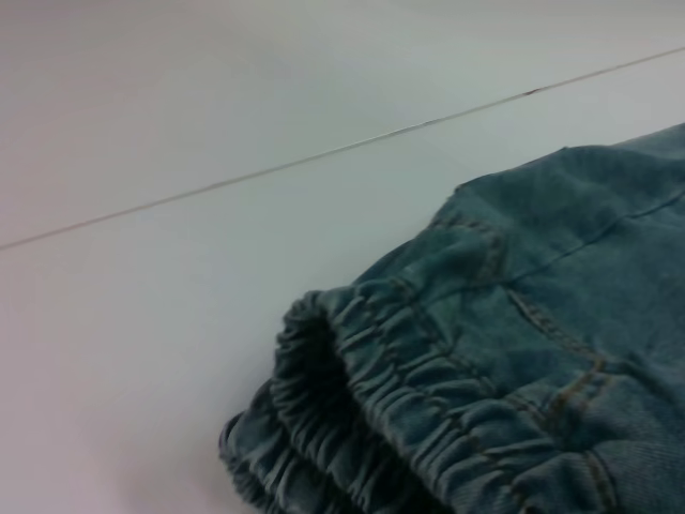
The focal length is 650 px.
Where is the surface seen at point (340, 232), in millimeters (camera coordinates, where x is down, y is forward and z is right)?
(-15, 358, 3)

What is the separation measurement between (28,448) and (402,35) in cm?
54.7

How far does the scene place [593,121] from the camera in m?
0.492

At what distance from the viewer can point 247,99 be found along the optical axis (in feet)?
1.684

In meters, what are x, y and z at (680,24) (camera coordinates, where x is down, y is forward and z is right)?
(-0.259, 0.718, 0.377)

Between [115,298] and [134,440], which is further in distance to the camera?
[115,298]

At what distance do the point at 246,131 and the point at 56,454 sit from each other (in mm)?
282

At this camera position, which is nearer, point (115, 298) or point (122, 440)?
point (122, 440)

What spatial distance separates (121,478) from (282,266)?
0.135 m

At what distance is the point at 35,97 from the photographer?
505 mm

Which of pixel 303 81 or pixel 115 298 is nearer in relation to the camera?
pixel 115 298

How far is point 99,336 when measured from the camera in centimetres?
28.6

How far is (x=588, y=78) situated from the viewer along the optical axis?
0.569m

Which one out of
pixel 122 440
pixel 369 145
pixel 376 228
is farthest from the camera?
pixel 369 145

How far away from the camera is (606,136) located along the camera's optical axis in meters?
0.470

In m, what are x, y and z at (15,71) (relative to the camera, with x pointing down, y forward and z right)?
(-0.159, 0.553, -0.268)

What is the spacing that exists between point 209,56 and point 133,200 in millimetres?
262

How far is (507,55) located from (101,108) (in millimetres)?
368

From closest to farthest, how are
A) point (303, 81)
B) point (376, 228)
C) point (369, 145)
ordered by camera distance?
point (376, 228) < point (369, 145) < point (303, 81)

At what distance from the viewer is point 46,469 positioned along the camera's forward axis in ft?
0.757

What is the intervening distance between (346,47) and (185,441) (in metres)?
0.476

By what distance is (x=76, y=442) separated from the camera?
0.240 meters

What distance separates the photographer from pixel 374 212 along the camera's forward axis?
0.377m
